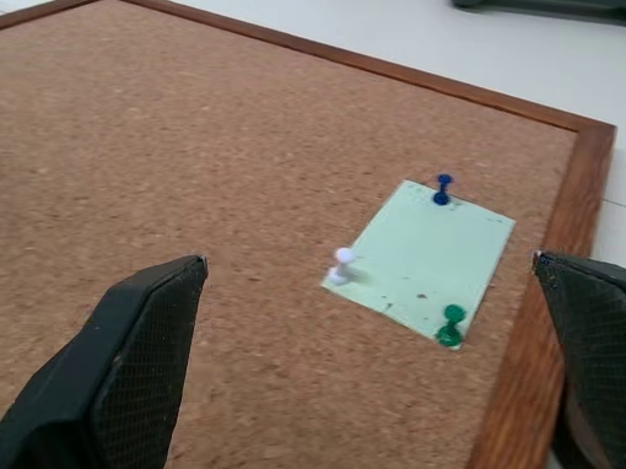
Question: Between the green note at pixel column 422, row 262 and the surface at column 190, row 168, how far is it?
[a] 10.8 cm [b] 17.2 cm [c] 6.8 cm
Answer: [a] 10.8 cm

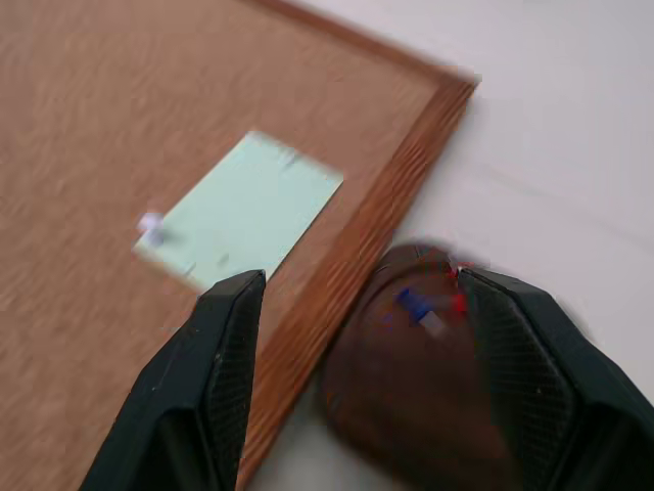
Question: Between the surface at column 158, row 326 and the tray at pixel column 409, row 388, how far is it?
[a] 4.6 cm [b] 8.8 cm
Answer: [b] 8.8 cm

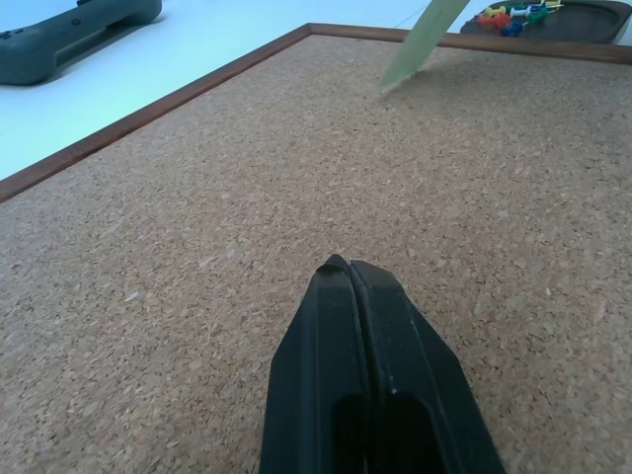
Question: Between the green note at pixel column 423, row 40 and the surface at column 431, row 313, how far is it?
[a] 16.0 cm [b] 9.3 cm [c] 47.4 cm [d] 27.5 cm
Answer: [a] 16.0 cm

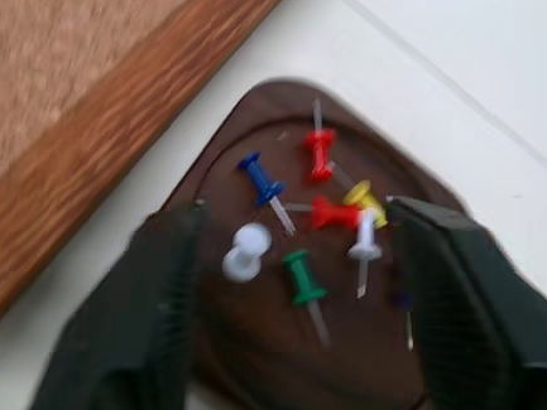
Question: Between the pushpins at pixel column 332, row 212 and the surface at column 425, row 196, how far is it?
[a] 4.0 cm [b] 6.7 cm
Answer: [a] 4.0 cm

